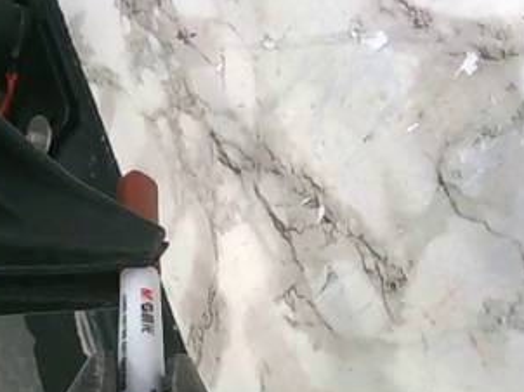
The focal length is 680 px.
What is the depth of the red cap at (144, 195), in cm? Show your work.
Physical size ≈ 1.3 cm
Edge pixels: (120, 181), (159, 204)
Size in the image = √((159 − 120)² + (204 − 181)²) = 45 px
Distance = focal length × physical size ÷ size in the image = 680 × 1.3 ÷ 45 = 19.6 cm
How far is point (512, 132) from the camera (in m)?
0.220
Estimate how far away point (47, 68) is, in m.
0.425
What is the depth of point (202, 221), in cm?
32.7
